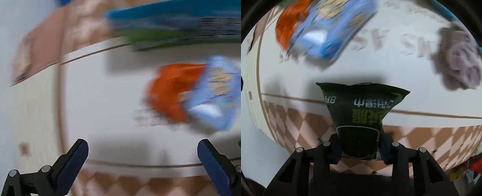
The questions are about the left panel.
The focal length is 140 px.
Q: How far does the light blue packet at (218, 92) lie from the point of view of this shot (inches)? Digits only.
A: 6.1
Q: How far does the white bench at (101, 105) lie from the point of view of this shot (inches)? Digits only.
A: 10.3
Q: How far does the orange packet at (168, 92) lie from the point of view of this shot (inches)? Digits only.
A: 7.0
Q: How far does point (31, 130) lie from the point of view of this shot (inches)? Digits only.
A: 14.4
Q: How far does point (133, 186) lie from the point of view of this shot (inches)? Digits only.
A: 8.9
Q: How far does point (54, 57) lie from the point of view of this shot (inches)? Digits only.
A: 13.3
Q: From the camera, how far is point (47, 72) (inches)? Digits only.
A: 13.6
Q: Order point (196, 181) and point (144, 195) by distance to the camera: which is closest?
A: point (196, 181)
